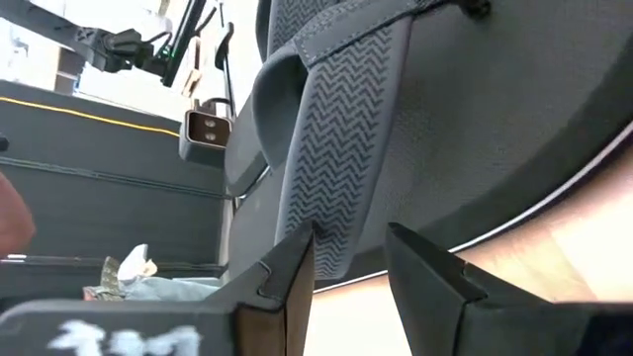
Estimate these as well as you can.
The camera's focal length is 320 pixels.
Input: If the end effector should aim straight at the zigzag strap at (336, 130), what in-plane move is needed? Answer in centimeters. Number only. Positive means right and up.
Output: -0.5, 3.6
